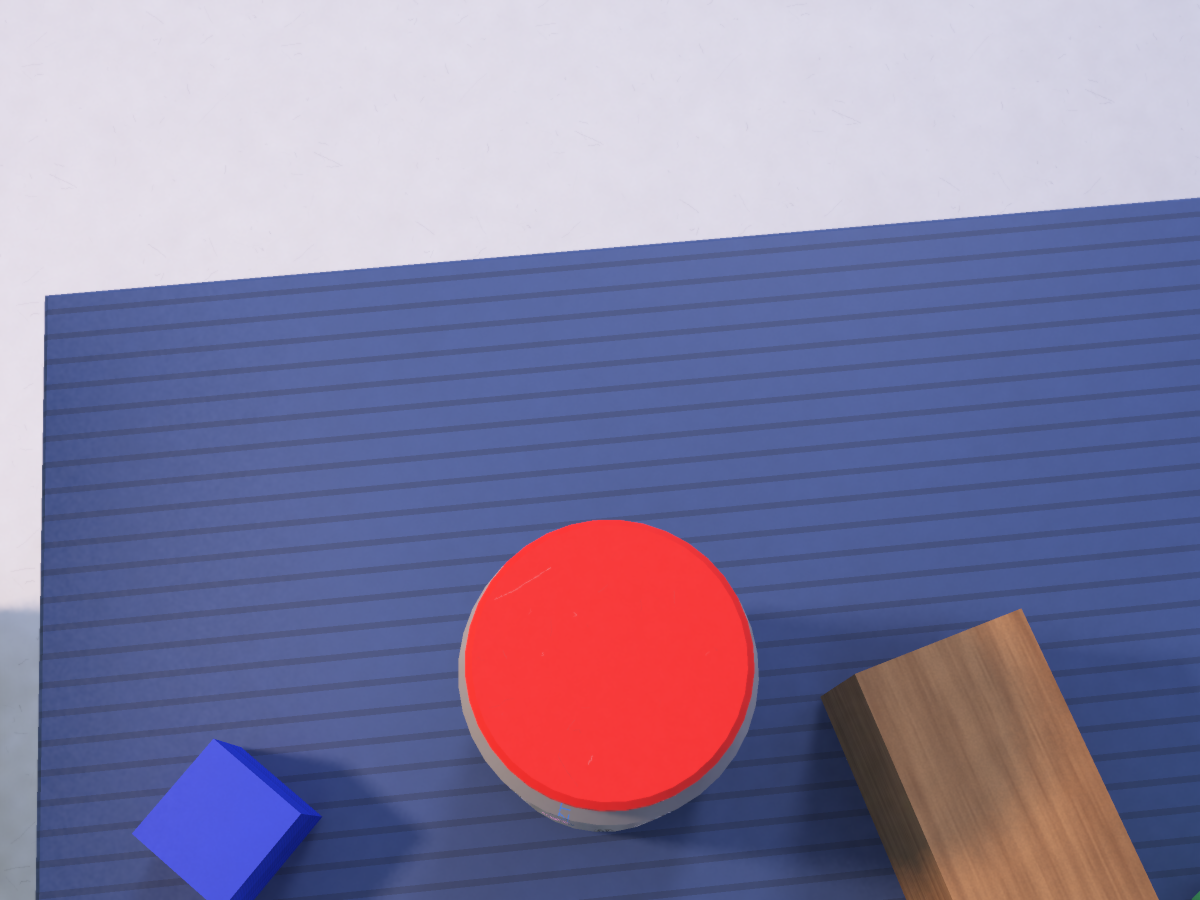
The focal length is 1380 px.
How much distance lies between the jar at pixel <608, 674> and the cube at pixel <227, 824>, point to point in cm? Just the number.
16.7
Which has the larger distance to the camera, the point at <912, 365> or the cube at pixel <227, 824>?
point at <912, 365>
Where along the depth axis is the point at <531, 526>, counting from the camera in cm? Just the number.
52.0
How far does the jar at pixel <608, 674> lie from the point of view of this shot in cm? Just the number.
36.0
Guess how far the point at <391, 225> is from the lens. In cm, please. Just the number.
124.9
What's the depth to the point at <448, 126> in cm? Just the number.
127.7
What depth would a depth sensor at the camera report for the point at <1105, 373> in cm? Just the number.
54.0
